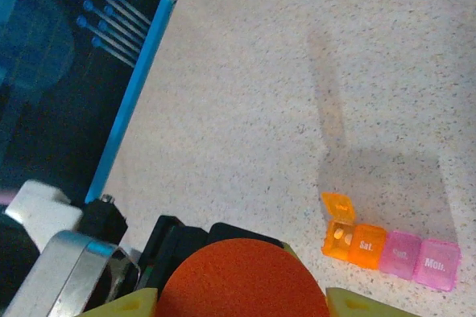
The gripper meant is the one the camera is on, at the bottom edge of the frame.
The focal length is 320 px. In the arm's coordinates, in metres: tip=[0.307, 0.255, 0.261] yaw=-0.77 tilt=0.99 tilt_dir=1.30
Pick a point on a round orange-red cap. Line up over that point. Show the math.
Round orange-red cap: pixel (242, 312)
Spot straight below the gripper: (243, 307)
Offset right in the image ≈ 0.006 m
Offset up in the image ≈ -0.002 m
Image right, in the arm's axes = (cos(yaw), sin(yaw)) = (cos(-0.77), sin(-0.77)) = (0.718, -0.696)
Image up, in the arm's axes = (-sin(yaw), cos(yaw)) = (0.696, 0.718)
Move = offset right × image right + offset up × image up = 0.006 × (0.718, -0.696) + (-0.002) × (0.696, 0.718) = (0.003, -0.006) m
New position = tip + move = (0.307, 0.255) + (0.003, -0.006) = (0.310, 0.249) m
Length of the move = √(0.003² + (-0.006)²) = 0.007 m
Lined up already (within 0.02 m)? 0.007 < 0.02, so yes
